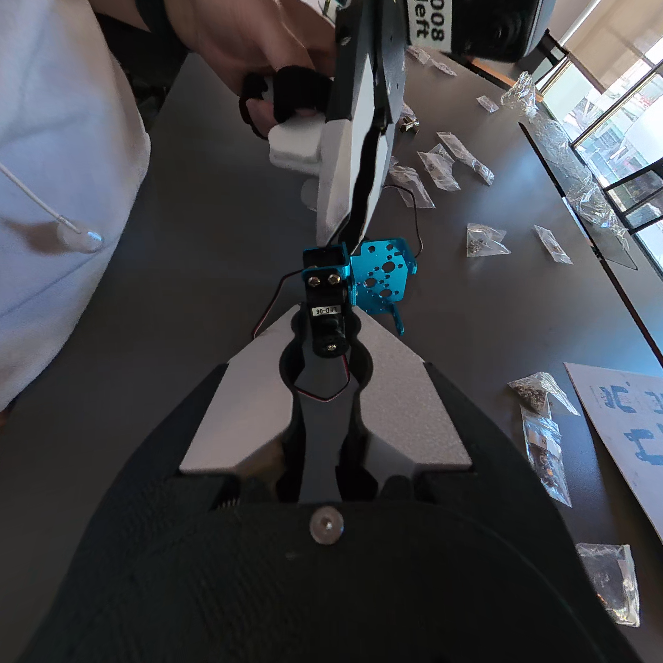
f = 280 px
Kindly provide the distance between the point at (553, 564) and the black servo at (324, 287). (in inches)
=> 5 in
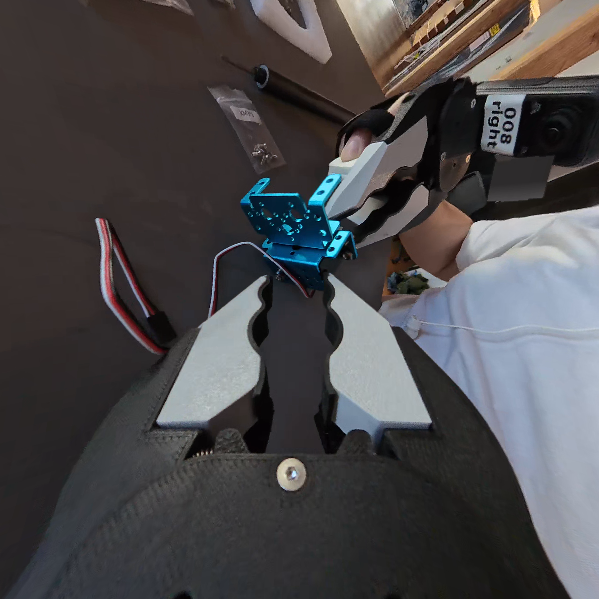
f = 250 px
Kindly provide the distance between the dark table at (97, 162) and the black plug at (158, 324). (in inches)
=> 3 in
